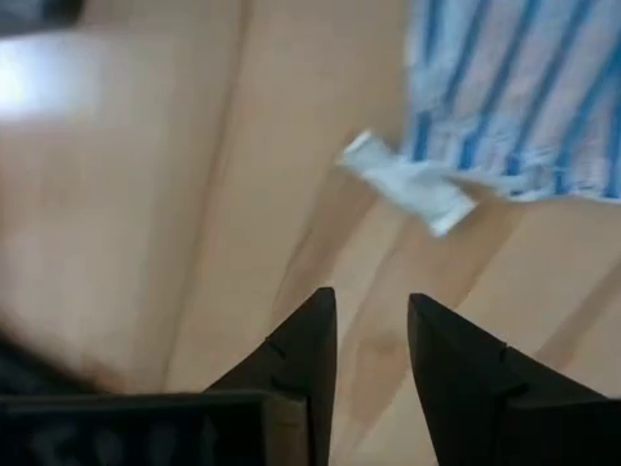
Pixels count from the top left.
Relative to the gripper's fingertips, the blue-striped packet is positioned 6.3 cm to the right, 4.9 cm up and 7.0 cm forward.
